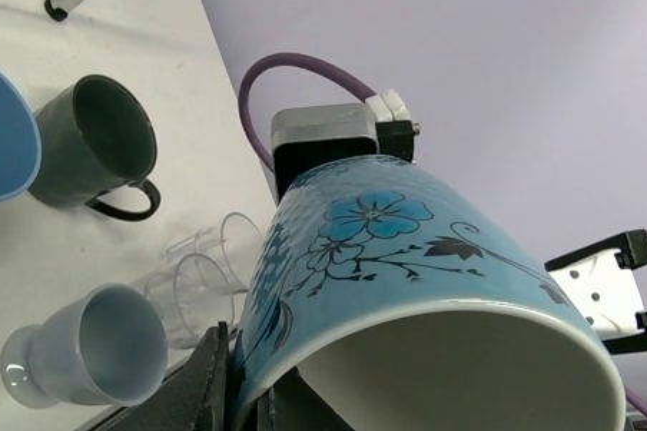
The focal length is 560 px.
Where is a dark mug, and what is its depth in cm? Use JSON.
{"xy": [95, 126], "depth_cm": 47.3}
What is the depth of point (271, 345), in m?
0.107
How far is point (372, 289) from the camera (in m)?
0.103
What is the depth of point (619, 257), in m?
0.418
